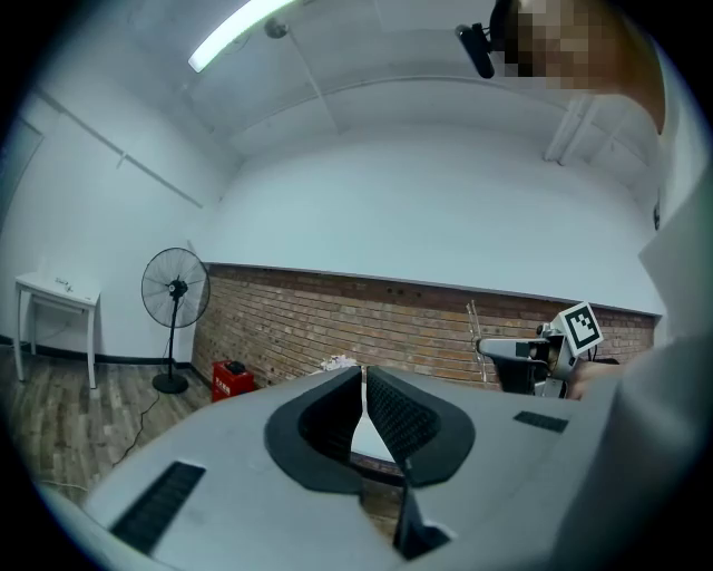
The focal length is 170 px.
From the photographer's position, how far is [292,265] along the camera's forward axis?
47.15 inches

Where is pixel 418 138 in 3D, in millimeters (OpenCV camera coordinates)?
(545, -1334, 1199)

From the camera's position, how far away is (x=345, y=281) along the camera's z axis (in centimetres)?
120.1

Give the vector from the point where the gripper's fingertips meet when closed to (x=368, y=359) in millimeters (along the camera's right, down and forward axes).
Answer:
(54, 426, 916)

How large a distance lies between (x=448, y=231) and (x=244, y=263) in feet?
5.462

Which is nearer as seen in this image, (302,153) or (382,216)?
(382,216)

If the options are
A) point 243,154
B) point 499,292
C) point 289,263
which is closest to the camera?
point 499,292

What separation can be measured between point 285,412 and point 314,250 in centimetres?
119.2

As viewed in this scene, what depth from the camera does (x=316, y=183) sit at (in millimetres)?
1357

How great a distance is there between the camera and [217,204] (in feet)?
6.177

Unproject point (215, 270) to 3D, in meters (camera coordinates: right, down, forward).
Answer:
(-1.777, -0.182, 1.722)

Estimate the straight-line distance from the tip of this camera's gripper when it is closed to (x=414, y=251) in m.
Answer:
0.959

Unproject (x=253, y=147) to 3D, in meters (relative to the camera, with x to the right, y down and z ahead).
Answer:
(-1.527, -2.000, 1.803)

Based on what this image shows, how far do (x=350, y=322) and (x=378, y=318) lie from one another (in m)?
0.192

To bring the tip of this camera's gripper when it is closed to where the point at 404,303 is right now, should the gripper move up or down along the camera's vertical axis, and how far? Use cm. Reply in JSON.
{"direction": "down", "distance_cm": 6.8}

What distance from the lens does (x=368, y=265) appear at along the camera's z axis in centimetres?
103.2

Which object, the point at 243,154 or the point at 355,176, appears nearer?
the point at 355,176

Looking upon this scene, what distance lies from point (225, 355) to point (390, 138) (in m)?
2.665

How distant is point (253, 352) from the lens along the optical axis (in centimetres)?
127.5

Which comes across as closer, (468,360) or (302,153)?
(468,360)

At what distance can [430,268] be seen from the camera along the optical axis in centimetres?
92.4

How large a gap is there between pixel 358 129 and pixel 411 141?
65.5 centimetres

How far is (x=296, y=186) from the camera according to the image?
1426 mm

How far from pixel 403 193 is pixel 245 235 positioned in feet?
4.945

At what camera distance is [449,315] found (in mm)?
962

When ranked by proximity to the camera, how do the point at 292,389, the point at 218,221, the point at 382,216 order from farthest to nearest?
the point at 218,221 → the point at 382,216 → the point at 292,389

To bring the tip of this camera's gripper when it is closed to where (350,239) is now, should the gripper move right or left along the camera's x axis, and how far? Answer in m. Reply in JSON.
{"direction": "left", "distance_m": 0.063}
